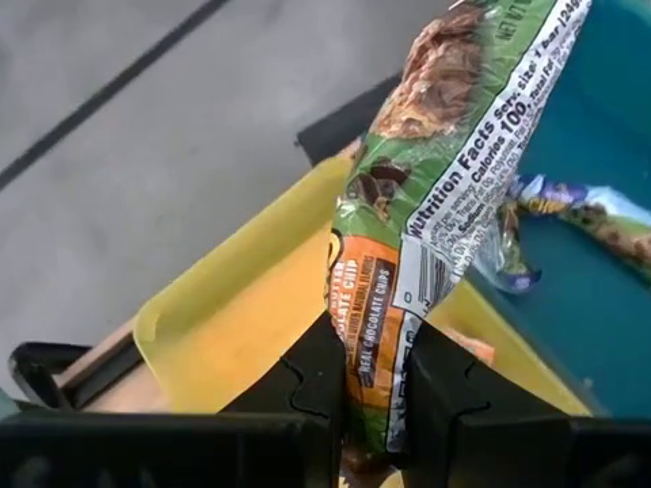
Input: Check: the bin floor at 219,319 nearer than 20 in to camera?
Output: yep
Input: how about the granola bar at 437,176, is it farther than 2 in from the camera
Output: yep
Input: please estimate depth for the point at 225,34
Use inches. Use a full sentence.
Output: From the lens, the point at 225,34 is about 60.1 in away.
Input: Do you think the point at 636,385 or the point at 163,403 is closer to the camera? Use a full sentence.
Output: Between the point at 636,385 and the point at 163,403, the lens is nearest to the point at 636,385.
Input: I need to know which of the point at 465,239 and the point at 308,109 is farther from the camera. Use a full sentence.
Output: Looking at the point at 465,239 and the point at 308,109, the one further back is the point at 308,109.
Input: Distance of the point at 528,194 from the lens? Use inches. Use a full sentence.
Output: From the viewpoint of this photo, the point at 528,194 is 11.7 in away.
